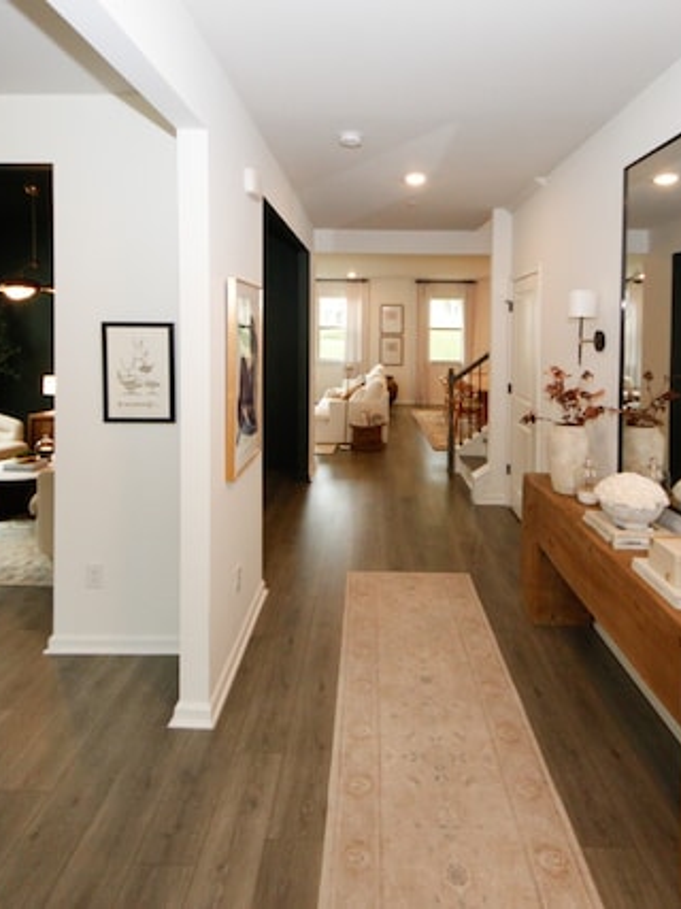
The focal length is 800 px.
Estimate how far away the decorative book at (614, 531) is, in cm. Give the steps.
Endpoints: (583, 516), (651, 539)
Actual size ≈ 27.0 cm
Size in the image = √((651 − 583)² + (539 − 516)²) = 72 px
Depth = focal length × actual size ÷ size in the image = 800 × 27.0 ÷ 72 = 300.0 cm
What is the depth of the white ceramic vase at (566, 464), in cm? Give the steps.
Endpoints: (570, 424), (568, 496)
Actual size ≈ 35.1 cm
Size in the image = √((570 − 568)² + (496 − 424)²) = 72 px
Depth = focal length × actual size ÷ size in the image = 800 × 35.1 ÷ 72 = 390.0 cm
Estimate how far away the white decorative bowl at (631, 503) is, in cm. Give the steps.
Endpoints: (596, 498), (669, 498)
Actual size ≈ 27.3 cm
Size in the image = 669 − 596 = 73 px
Depth = focal length × actual size ÷ size in the image = 800 × 27.3 ÷ 73 = 299.2 cm
